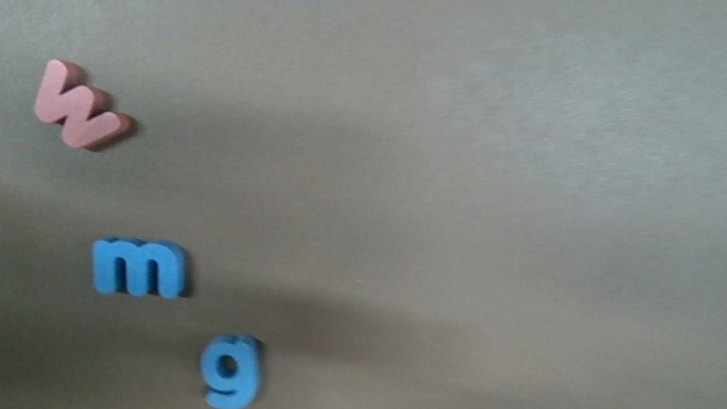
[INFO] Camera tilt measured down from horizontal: 82°
